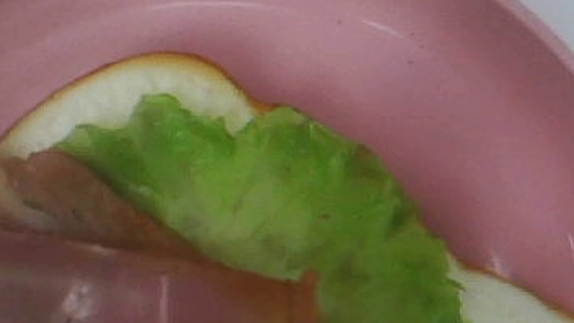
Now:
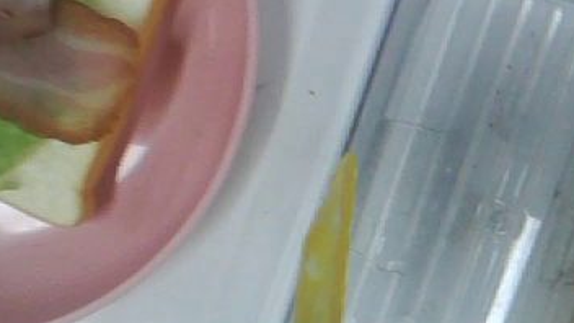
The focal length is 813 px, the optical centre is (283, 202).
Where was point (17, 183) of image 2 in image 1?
out of view
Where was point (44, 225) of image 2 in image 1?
out of view
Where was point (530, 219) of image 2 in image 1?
out of view
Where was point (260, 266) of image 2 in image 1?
out of view
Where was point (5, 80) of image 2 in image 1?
out of view
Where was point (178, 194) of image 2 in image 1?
out of view
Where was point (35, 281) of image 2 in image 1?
out of view
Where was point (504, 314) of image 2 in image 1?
out of view
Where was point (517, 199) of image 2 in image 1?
out of view
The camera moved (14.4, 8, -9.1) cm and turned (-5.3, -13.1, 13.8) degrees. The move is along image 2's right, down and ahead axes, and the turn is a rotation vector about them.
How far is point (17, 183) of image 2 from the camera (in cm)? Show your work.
Match in image 1: out of view, so can't triangulate
Estimated depth ≈ 25.6 cm
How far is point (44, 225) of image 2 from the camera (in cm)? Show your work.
Match in image 1: out of view, so can't triangulate
Estimated depth ≈ 27.7 cm
